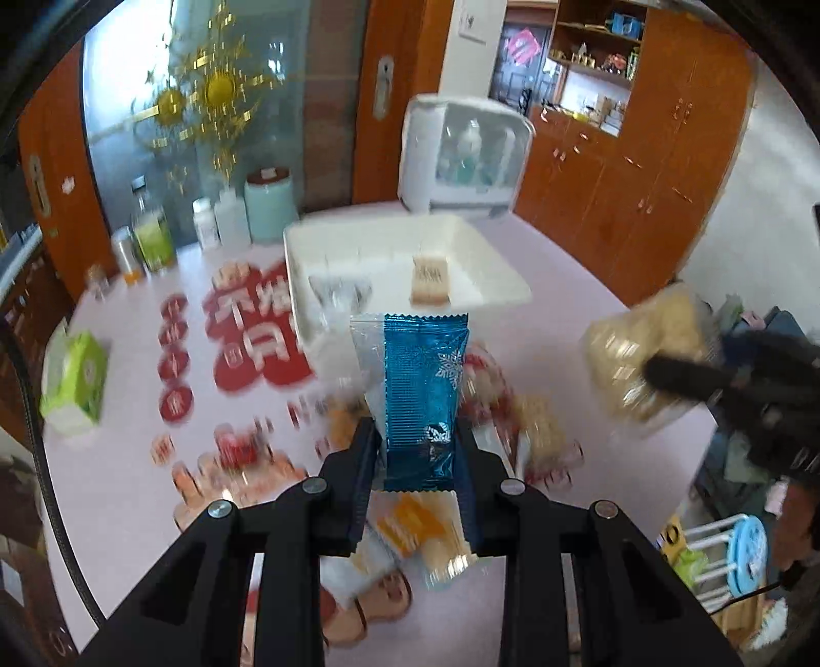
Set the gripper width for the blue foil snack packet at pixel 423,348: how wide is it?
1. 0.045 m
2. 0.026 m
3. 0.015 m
2. 0.026 m
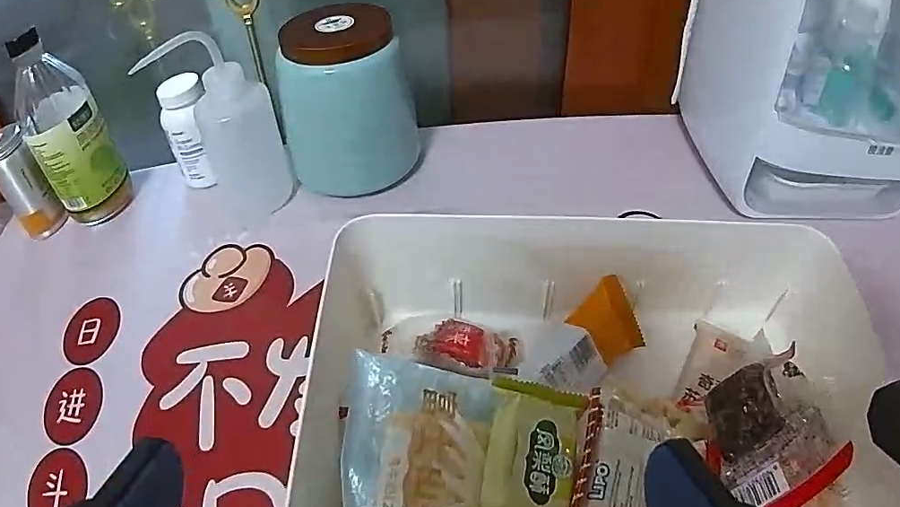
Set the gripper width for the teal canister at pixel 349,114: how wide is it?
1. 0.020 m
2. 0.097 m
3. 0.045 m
2. 0.097 m
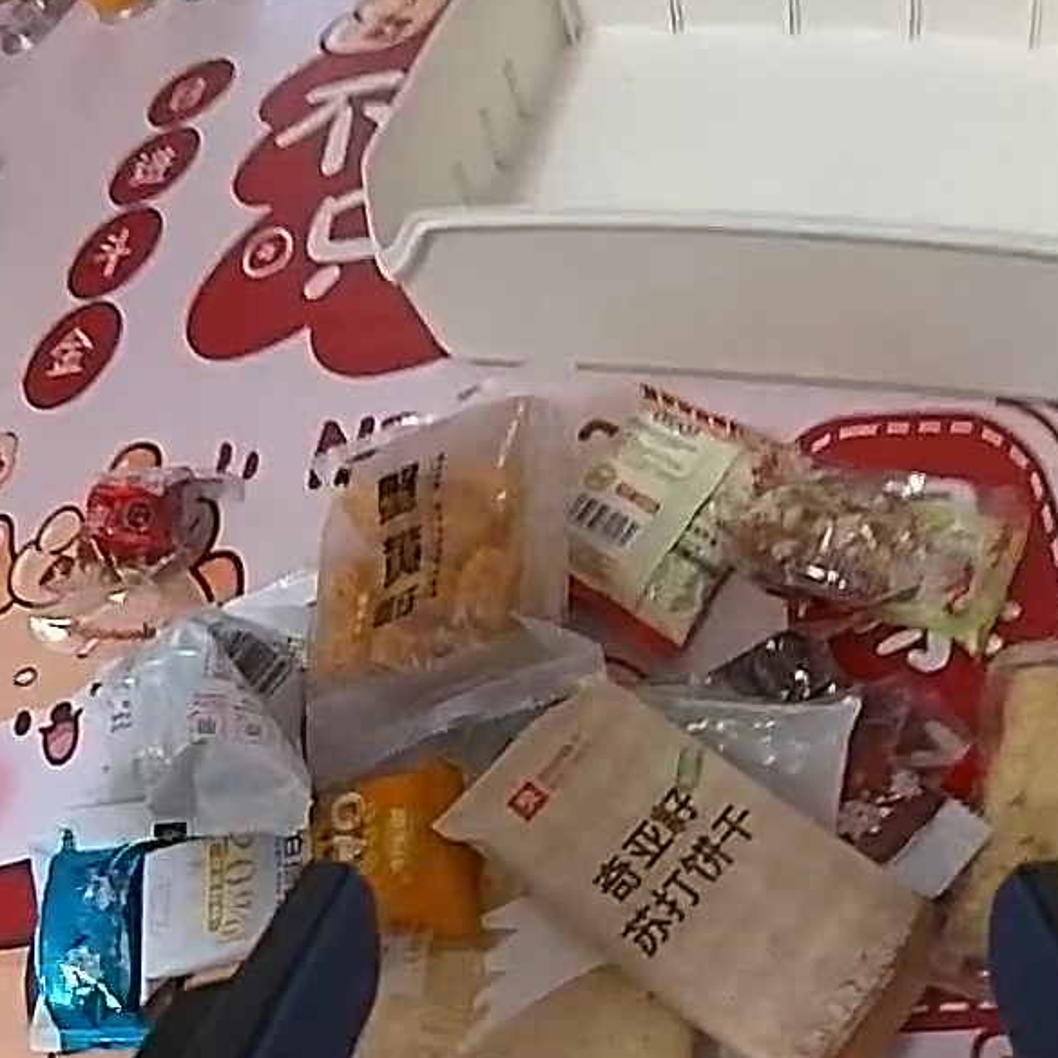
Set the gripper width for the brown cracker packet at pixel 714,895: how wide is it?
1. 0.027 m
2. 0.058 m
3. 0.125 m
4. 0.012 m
2. 0.058 m
